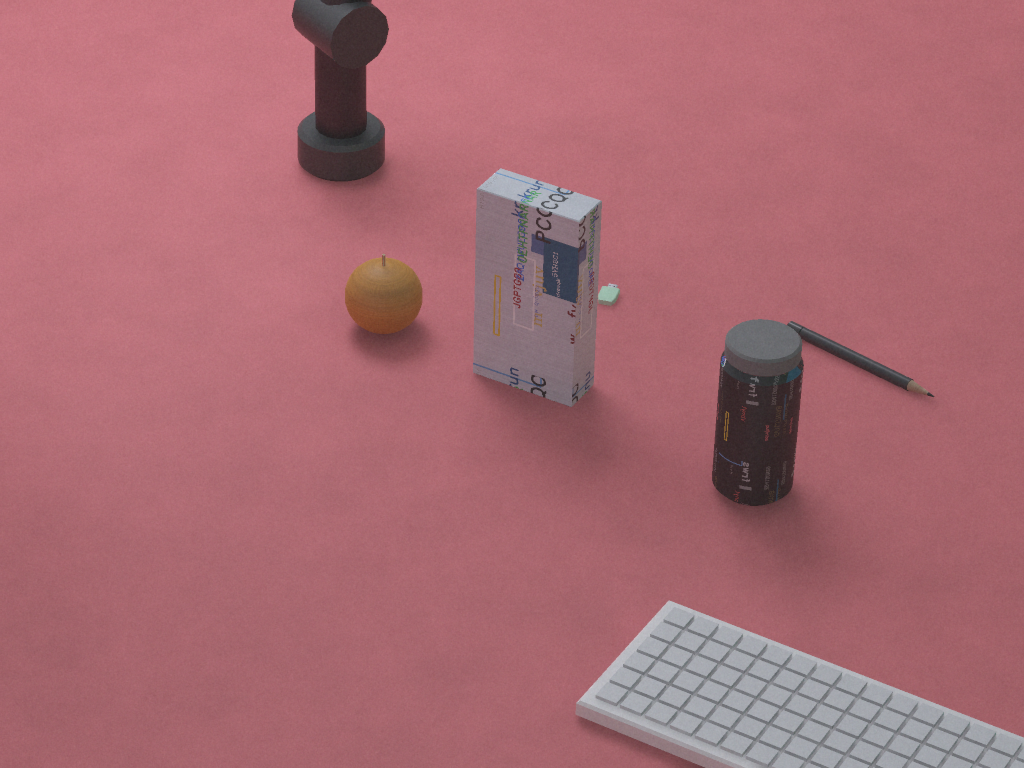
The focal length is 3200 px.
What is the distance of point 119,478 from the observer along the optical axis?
236.4 centimetres

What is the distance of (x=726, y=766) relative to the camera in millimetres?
2104

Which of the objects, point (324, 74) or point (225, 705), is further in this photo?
point (324, 74)

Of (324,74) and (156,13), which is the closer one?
(324,74)

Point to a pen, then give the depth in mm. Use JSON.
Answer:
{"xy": [858, 359], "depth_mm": 2498}

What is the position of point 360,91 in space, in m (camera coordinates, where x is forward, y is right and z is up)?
(2.685, -0.127, 0.246)

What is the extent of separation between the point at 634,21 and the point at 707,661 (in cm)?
93.5

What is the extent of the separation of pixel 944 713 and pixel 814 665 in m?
0.095

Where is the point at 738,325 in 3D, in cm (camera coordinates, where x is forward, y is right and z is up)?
(231.1, 16.4, 4.2)

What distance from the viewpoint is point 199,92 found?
2.830m

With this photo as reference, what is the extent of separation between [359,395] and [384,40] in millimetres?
357

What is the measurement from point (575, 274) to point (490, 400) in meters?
0.136

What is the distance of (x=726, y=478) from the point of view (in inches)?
92.24

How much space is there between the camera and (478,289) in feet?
7.998

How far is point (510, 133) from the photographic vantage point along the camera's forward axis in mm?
2784

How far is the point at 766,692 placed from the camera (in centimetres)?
215.6

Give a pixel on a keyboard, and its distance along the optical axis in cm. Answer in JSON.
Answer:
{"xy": [775, 706], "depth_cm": 214.8}

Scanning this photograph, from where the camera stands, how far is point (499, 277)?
7.942 feet

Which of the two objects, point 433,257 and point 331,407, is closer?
point 331,407
